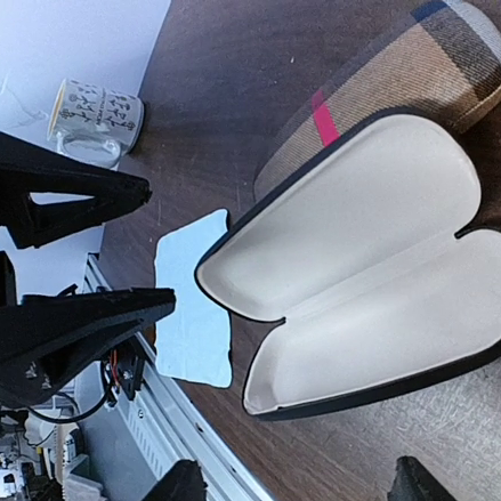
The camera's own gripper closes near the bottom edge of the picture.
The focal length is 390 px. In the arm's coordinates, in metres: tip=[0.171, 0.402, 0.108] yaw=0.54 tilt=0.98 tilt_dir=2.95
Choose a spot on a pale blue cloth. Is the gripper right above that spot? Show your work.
Pale blue cloth: pixel (194, 336)
Spot straight below the gripper: (455, 416)
Error right in the image ≈ -0.221 m
Error up in the image ≈ 0.042 m
Image right, in the arm's axes = (cos(yaw), sin(yaw)) = (cos(0.54), sin(0.54)) = (0.858, 0.514)
Image up, in the arm's axes = (-sin(yaw), cos(yaw)) = (-0.514, 0.858)
Move = error right × image right + error up × image up = -0.221 × (0.858, 0.514) + 0.042 × (-0.514, 0.858) = (-0.211, -0.078) m
New position = tip + move = (0.171, 0.402) + (-0.211, -0.078) = (-0.040, 0.324) m
Distance to move = √((-0.211)² + (-0.078)²) = 0.225 m
Lined up (within 0.02 m)? 0.225 ≥ 0.02, so no
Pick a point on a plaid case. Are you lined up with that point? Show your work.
Plaid case: pixel (442, 63)
Spot straight below the gripper: (455, 416)
Error right in the image ≈ 0.030 m (measured parallel to the ground, though from here the point appears left of the landing spot)
Error up in the image ≈ 0.140 m
Image right, in the arm's axes = (cos(yaw), sin(yaw)) = (cos(0.54), sin(0.54)) = (0.858, 0.514)
Image up, in the arm's axes = (-sin(yaw), cos(yaw)) = (-0.514, 0.858)
Move = error right × image right + error up × image up = 0.030 × (0.858, 0.514) + 0.140 × (-0.514, 0.858) = (-0.046, 0.136) m
New position = tip + move = (0.171, 0.402) + (-0.046, 0.136) = (0.125, 0.538) m
Distance to move = √((-0.046)² + 0.136²) = 0.144 m
Lined up (within 0.02 m)? 0.144 ≥ 0.02, so no
